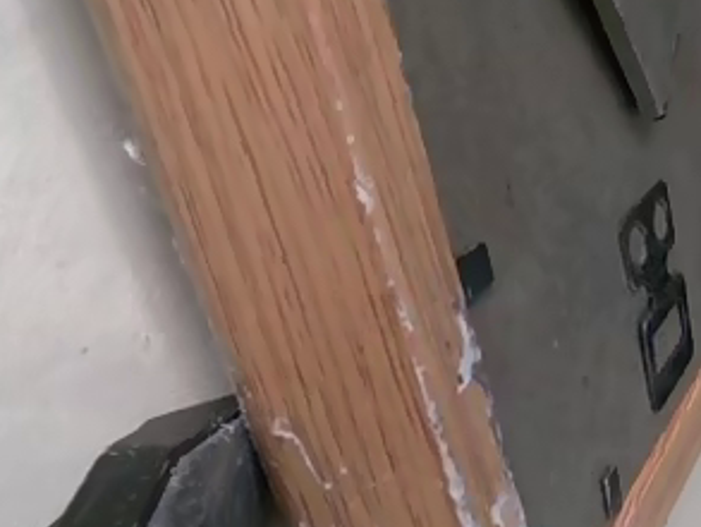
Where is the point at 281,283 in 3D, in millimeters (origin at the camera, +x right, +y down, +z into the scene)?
(-6, 2, 87)

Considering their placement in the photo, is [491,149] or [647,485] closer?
[491,149]

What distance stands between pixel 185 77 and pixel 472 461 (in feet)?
0.14

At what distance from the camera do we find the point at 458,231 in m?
0.09

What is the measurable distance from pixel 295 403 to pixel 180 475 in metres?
0.01

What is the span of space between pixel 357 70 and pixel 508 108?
27mm

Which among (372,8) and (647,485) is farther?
(647,485)

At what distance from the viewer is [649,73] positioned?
125 millimetres

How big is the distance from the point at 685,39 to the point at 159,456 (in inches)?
4.01

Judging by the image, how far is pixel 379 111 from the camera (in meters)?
0.08

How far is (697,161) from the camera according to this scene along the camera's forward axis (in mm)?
150

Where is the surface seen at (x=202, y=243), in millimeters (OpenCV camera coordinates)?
(-13, -2, 92)

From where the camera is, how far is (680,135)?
14.4 cm

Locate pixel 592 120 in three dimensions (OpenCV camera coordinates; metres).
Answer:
(0.031, -0.018, 0.121)

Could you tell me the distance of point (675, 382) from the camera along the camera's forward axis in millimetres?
144

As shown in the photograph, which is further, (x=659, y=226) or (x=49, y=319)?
(x=659, y=226)

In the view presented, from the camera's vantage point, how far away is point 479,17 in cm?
9.9

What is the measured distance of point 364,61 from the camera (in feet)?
0.27

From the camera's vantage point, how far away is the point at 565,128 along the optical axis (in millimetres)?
114

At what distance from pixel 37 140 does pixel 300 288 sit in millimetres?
26
